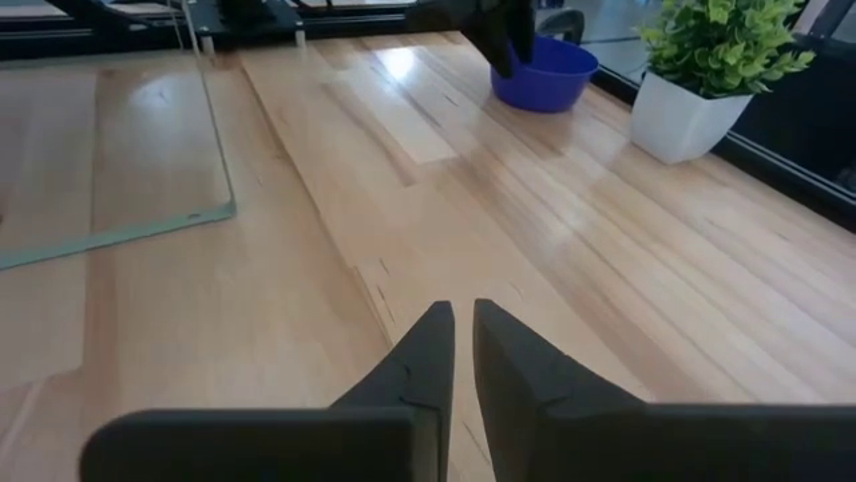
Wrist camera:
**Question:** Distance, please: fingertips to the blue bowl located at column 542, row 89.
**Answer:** The fingertips are 39.3 cm from the blue bowl located at column 542, row 89.

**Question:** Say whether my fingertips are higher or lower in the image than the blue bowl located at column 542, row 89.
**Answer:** In the image, the fingertips appear lower than the blue bowl located at column 542, row 89.

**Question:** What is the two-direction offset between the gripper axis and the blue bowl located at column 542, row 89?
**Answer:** The alignment correction needed for the blue bowl located at column 542, row 89 in the gripper frame is 10.9 cm to the right and 5.0 cm up.

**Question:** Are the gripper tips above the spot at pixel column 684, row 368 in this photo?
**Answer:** Yes.

